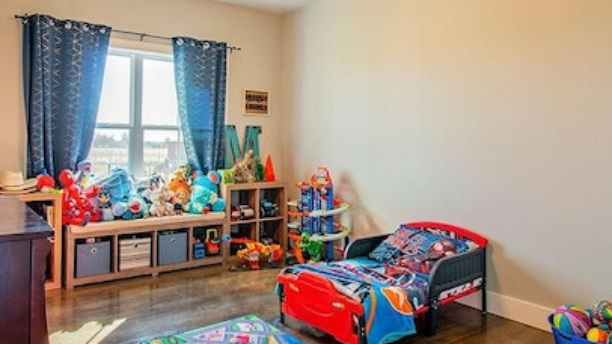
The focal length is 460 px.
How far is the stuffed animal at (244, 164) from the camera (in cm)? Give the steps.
Edge pixels: (249, 149), (249, 182)
Real span ≈ 34.4 cm
Apparent span = 182 - 149 = 33 px
Distance from the camera = focal length * real span / apparent span = 460 * 34.4 / 33 = 479.5 cm
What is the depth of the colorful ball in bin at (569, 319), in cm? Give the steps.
Edge pixels: (552, 321), (592, 321)
Real span ≈ 22.2 cm
Apparent span = 592 - 552 = 40 px
Distance from the camera = focal length * real span / apparent span = 460 * 22.2 / 40 = 255.3 cm
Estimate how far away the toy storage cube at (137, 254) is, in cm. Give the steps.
Edge pixels: (135, 237), (135, 269)
Real span ≈ 27.5 cm
Apparent span = 269 - 237 = 32 px
Distance from the camera = focal length * real span / apparent span = 460 * 27.5 / 32 = 395.3 cm
